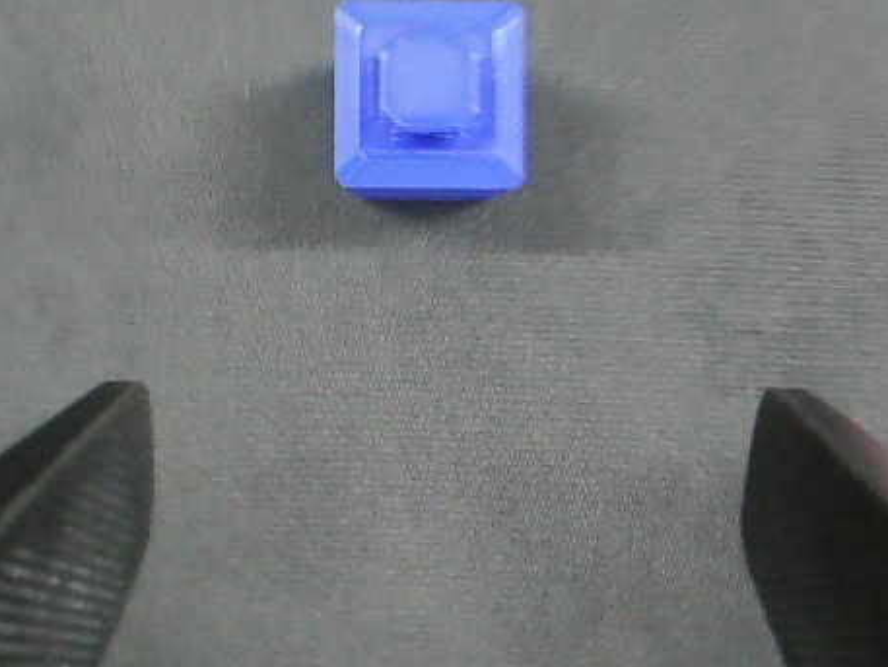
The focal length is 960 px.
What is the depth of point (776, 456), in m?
0.114
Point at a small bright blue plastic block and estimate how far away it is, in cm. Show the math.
Location: (428, 70)
Edge pixels: (337, 100), (525, 100)
Size in pixels = 525 - 337 = 188 px
Physical size ≈ 4.6 cm
Depth = focal length · physical size / size in pixels = 960 · 4.6 / 188 = 23.5 cm
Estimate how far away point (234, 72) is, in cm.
30.4
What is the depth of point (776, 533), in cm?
11.3
